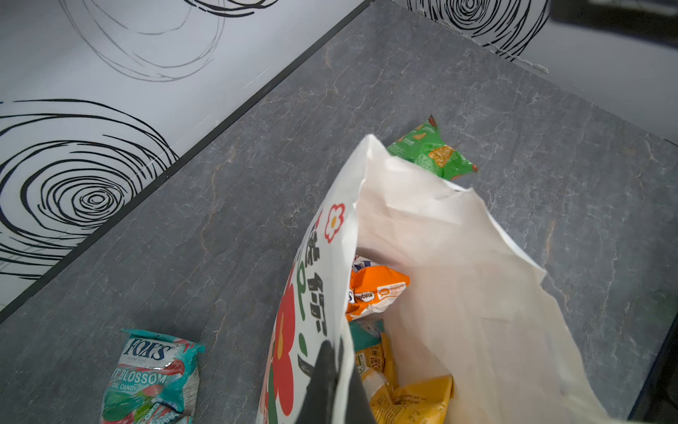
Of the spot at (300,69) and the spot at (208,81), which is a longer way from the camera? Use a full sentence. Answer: Between the spot at (300,69) and the spot at (208,81), the greater distance from the camera belongs to the spot at (300,69).
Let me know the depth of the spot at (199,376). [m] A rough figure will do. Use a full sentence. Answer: The distance from the camera to the spot at (199,376) is 0.33 metres.
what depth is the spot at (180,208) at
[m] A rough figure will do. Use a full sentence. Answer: The camera is separated from the spot at (180,208) by 0.42 metres.
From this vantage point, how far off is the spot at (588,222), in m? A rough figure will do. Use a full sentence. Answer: Along the camera's viewing axis, the spot at (588,222) is 0.36 metres out.
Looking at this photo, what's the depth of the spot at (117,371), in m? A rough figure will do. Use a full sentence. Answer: From the lens, the spot at (117,371) is about 0.29 metres away.
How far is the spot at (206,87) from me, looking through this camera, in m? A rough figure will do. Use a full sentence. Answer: The camera depth at the spot at (206,87) is 0.44 metres.
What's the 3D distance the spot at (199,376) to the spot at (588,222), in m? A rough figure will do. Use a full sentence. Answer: A string stretched from the spot at (199,376) to the spot at (588,222) would measure 0.60 metres.
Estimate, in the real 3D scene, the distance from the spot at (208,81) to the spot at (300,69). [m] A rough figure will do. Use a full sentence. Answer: The spot at (208,81) and the spot at (300,69) are 0.18 metres apart.
